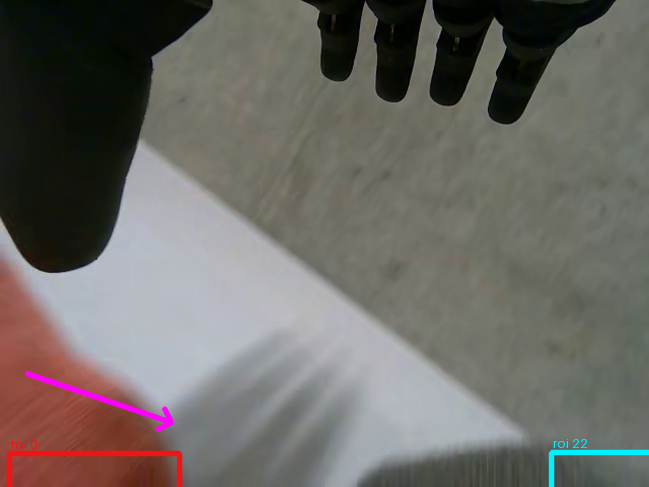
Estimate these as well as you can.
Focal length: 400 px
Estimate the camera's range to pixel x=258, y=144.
58.0cm
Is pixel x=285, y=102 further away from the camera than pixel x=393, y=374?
yes
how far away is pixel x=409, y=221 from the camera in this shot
50.7cm
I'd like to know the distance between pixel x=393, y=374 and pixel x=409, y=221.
18.8cm
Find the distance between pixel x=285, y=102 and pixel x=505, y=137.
29.0cm
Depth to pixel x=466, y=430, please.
41.6cm
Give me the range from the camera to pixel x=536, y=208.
45.1cm
